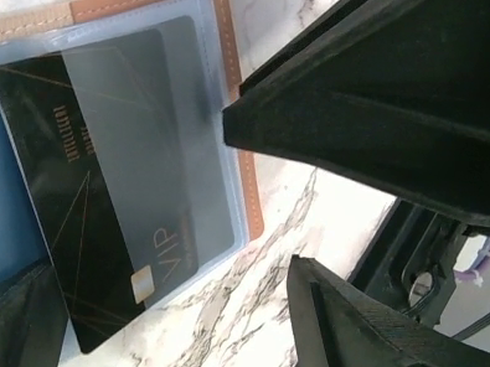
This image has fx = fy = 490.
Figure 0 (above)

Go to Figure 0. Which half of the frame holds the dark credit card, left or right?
left
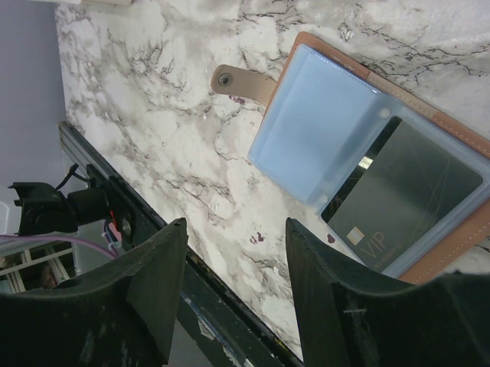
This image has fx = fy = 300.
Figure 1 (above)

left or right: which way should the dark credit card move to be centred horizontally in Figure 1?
left
